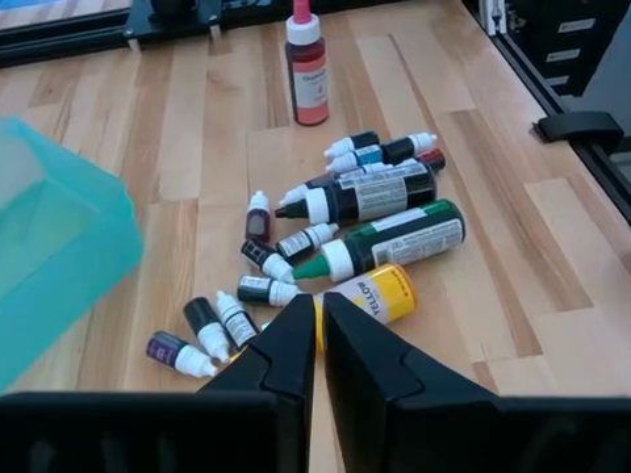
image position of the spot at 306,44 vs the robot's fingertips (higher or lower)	Higher.
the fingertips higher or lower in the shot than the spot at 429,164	Lower.
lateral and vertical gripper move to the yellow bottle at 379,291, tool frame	Right 0.049 m and down 0.062 m.
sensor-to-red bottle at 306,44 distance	0.355 m.
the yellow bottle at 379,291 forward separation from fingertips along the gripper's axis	0.137 m.
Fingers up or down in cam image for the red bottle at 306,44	Up.
